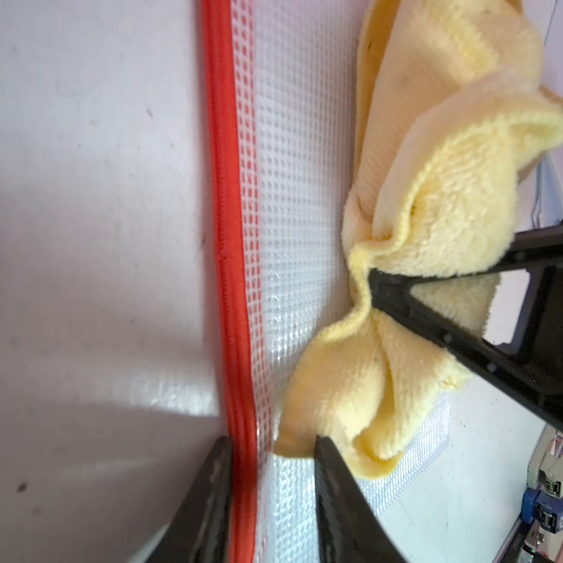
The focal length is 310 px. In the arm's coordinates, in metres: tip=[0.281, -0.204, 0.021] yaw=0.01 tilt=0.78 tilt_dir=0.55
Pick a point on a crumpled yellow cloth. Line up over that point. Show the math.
Crumpled yellow cloth: at (446, 195)
Spot straight below the gripper: (258, 445)
Error right in the image ≈ 0.037 m
Error up in the image ≈ 0.072 m
Image right, in the arm's axes = (cos(yaw), sin(yaw)) = (cos(0.01), sin(0.01)) = (1.000, 0.010)
Image up, in the arm's axes = (-sin(yaw), cos(yaw)) = (-0.010, 1.000)
Move = error right · image right + error up · image up = 0.037 · (1.000, 0.010) + 0.072 · (-0.010, 1.000) = (0.036, 0.072) m
New position = tip + move = (0.281, -0.204) + (0.036, 0.072) = (0.317, -0.132) m
Distance to move = √(0.036² + 0.072²) = 0.080 m
Lined up before the move (within 0.02 m)? 0.080 ≥ 0.02, so no
